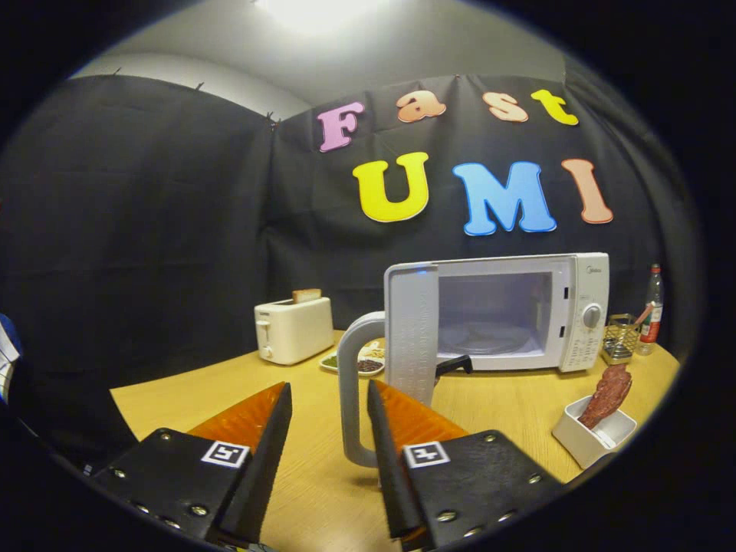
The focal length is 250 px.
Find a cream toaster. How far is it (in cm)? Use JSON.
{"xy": [295, 332], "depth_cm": 54.6}
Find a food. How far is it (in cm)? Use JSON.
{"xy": [302, 296], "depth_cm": 61.0}
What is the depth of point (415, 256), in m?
0.809
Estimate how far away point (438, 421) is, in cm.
9.0
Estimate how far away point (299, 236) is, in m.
1.025
